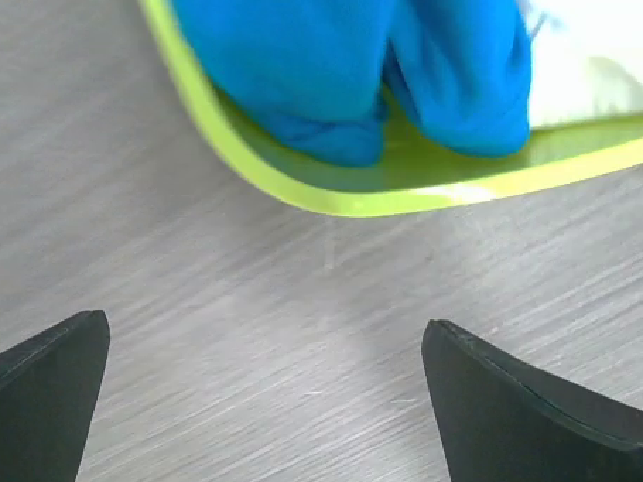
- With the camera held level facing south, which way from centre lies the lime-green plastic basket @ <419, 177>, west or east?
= west
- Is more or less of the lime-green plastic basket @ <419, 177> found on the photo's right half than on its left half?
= more
